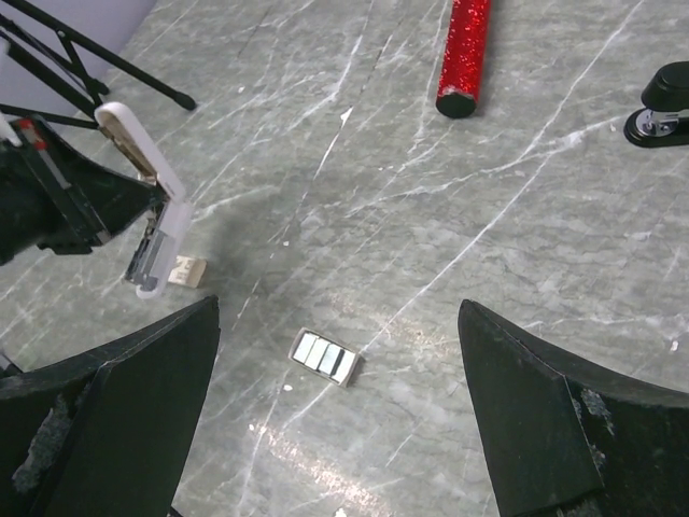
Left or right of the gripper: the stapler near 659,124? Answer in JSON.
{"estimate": "right"}

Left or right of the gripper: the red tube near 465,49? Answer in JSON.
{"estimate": "right"}

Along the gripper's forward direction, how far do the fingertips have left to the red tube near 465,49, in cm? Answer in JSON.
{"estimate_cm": 33.3}

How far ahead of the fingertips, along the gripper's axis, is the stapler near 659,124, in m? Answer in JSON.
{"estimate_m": 0.215}

